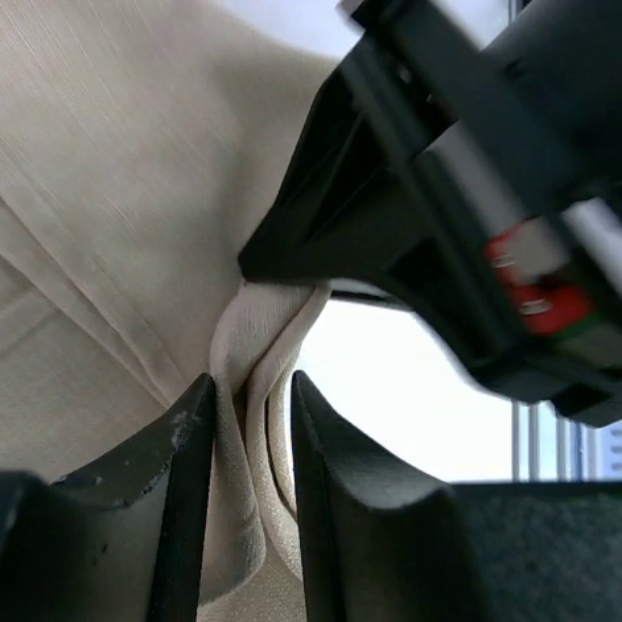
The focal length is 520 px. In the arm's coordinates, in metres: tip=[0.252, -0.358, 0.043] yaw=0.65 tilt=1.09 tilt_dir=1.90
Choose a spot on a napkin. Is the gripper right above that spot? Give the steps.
Napkin: pixel (23, 198)
Spot straight below the gripper: (248, 384)
Error right in the image: about -0.059 m
Error up in the image: about 0.055 m
Image right, in the arm's axes = (cos(yaw), sin(yaw)) = (cos(0.65), sin(0.65)) = (0.796, 0.605)
Image up, in the arm's axes = (-sin(yaw), cos(yaw)) = (-0.605, 0.796)
Move = error right * image right + error up * image up = -0.059 * (0.796, 0.605) + 0.055 * (-0.605, 0.796) = (-0.080, 0.008) m
Target = tip + move = (0.252, -0.358) + (-0.080, 0.008) = (0.172, -0.350) m
Distance to move = sqrt((-0.080)^2 + 0.008^2) = 0.080 m
Lined up (within 0.02 m)? 0.080 >= 0.02, so no
